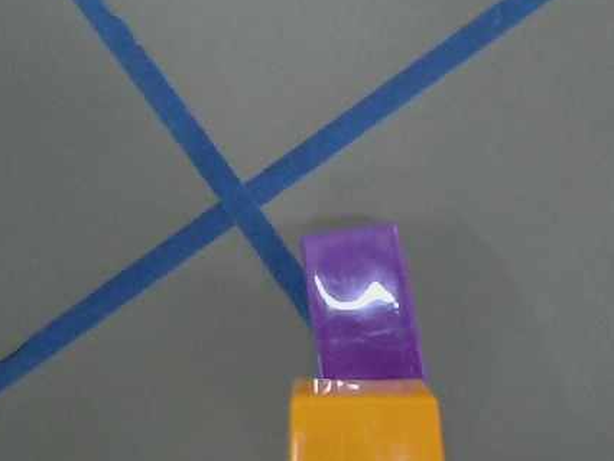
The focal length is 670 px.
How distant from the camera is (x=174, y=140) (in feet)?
0.767

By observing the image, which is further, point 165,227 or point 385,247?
point 165,227

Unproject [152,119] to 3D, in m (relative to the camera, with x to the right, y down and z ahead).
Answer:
(-0.054, -0.039, 0.234)

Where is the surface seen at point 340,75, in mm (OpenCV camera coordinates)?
(12, -54, 231)

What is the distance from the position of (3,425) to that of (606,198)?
224 mm

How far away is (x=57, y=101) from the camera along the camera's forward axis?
23.6 centimetres

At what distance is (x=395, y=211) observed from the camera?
0.231 metres

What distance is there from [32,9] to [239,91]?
0.262 feet

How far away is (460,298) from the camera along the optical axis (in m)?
0.230

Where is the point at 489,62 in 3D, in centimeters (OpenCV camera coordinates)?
(6.3, -5.8, 22.8)

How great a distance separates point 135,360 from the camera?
236 mm

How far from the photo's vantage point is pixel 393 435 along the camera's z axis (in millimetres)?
139

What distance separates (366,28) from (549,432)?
15.2 cm

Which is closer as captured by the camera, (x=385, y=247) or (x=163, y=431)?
(x=385, y=247)

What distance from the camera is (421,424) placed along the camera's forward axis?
0.140 meters

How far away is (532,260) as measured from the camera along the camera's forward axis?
22.9 cm

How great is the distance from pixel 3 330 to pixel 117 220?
56 mm

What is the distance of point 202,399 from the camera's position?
23.5 cm

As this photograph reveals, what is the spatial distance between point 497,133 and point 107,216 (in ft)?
0.455

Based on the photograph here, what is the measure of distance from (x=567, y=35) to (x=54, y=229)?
19.1cm

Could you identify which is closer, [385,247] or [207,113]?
[385,247]
